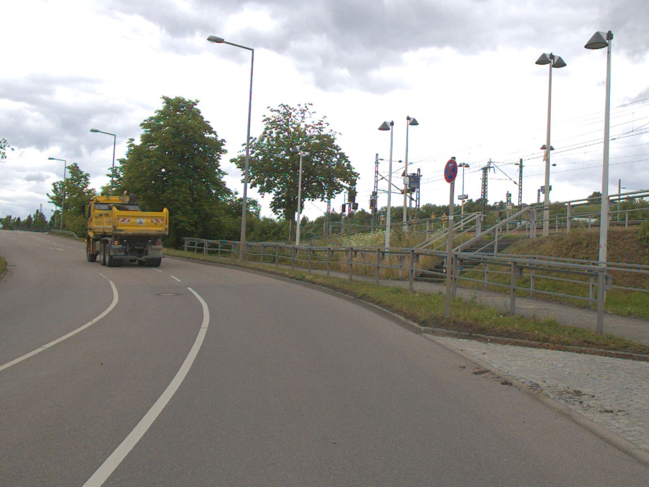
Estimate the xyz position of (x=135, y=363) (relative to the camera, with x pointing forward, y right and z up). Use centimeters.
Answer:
(913, -242, -147)

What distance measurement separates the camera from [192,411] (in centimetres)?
660

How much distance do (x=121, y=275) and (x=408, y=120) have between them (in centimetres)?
1569

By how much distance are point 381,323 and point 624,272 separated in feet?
23.9

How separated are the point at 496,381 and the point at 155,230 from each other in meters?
26.8

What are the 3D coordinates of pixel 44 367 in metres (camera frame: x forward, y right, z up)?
(8.95, -3.49, -1.47)

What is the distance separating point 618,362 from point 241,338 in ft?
18.7

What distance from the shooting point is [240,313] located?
49.7 ft

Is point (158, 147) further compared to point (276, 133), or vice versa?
point (158, 147)

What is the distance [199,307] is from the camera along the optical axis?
16.2 meters

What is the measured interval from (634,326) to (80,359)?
30.3 feet

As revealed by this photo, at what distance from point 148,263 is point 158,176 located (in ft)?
67.8

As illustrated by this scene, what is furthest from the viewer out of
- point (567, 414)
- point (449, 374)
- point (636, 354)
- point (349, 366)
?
point (636, 354)

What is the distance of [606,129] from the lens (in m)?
15.8

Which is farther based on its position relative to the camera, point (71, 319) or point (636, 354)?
point (71, 319)

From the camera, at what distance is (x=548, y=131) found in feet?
79.4

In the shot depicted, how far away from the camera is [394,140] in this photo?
92.9ft

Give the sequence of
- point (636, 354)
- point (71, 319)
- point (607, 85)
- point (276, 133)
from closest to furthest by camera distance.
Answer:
point (636, 354) < point (71, 319) < point (607, 85) < point (276, 133)

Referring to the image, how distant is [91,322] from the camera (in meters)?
13.5

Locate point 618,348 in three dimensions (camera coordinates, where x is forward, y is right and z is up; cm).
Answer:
(983, 419, -143)

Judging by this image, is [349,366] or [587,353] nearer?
[349,366]

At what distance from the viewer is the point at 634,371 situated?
853 cm

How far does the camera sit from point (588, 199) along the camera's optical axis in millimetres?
21401
